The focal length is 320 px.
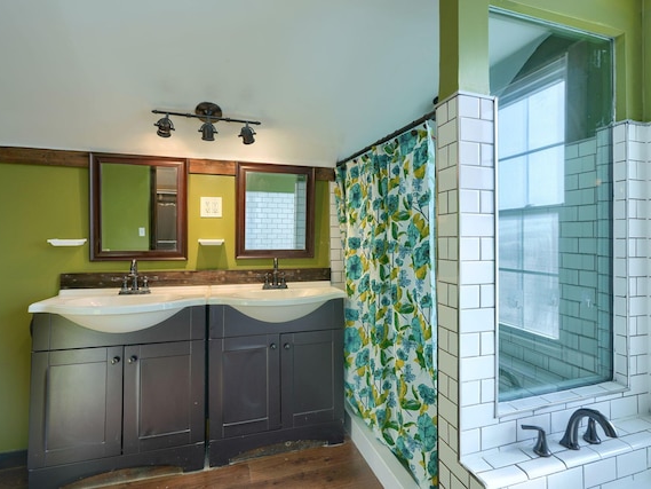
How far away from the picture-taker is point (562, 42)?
137 cm

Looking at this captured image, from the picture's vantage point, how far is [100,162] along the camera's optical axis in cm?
199

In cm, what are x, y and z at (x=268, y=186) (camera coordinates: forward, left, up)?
(230, 41, 41)

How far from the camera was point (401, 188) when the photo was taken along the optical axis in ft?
5.03

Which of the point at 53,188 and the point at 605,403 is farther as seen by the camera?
the point at 53,188

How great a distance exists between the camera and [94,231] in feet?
6.51

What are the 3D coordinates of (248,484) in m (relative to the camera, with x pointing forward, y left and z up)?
(1.70, 0.40, -1.26)

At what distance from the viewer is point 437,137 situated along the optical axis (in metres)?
1.15

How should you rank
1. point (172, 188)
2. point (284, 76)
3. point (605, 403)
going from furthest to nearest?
1. point (172, 188)
2. point (284, 76)
3. point (605, 403)

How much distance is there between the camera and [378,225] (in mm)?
1736

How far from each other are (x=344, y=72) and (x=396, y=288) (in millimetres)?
1154

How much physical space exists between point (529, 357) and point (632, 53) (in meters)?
1.30

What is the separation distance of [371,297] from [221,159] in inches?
53.0

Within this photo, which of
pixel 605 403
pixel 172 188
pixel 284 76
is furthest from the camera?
pixel 172 188

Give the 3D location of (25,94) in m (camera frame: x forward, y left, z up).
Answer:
(1.60, 1.49, 0.75)

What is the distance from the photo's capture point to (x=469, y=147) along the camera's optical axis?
1.06 meters

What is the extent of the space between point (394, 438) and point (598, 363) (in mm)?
949

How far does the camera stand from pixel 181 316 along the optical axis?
179cm

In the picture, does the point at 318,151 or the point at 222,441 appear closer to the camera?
the point at 222,441

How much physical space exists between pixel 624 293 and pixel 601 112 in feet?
2.48

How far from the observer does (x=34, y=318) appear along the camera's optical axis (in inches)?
62.7

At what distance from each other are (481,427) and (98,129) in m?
2.33

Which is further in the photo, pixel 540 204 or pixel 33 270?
pixel 33 270
